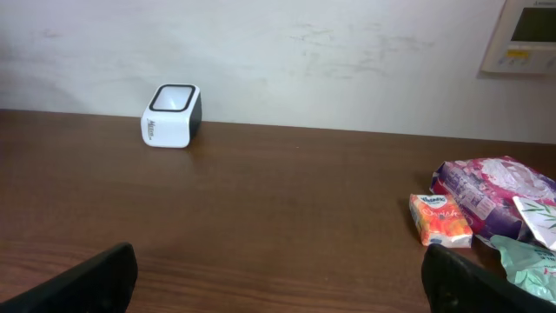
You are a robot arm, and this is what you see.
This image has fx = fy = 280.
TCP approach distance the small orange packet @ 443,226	19 cm
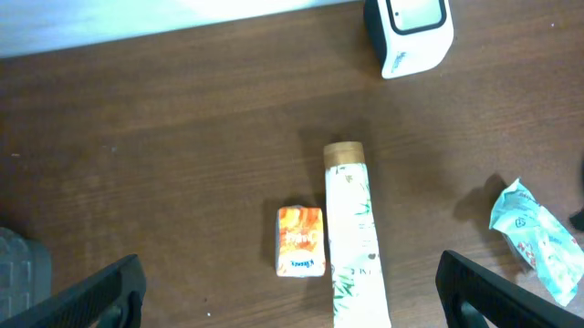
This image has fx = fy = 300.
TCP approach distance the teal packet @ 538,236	18 cm
